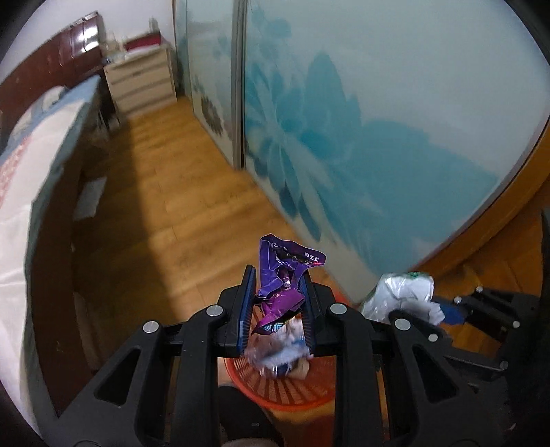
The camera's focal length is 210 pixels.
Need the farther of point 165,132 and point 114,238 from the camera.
That's point 165,132.

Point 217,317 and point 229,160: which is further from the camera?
point 229,160

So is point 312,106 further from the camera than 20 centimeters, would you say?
Yes.

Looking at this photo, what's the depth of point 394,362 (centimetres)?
That's 5.1 centimeters.

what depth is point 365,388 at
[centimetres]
I'd say 4.0 centimeters.

